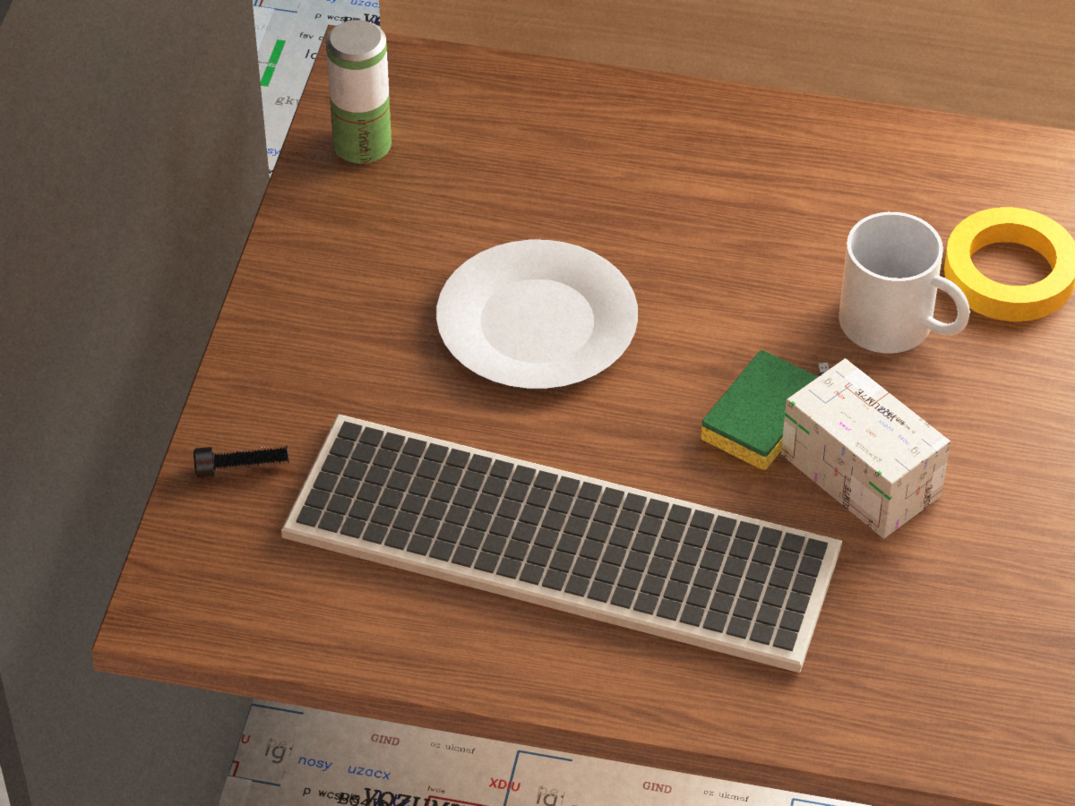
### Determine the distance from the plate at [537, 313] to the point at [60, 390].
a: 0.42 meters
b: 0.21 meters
a

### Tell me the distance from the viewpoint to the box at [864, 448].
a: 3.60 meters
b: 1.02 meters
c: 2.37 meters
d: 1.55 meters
c

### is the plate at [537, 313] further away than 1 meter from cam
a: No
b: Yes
b

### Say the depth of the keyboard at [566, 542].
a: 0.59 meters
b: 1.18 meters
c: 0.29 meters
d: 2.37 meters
d

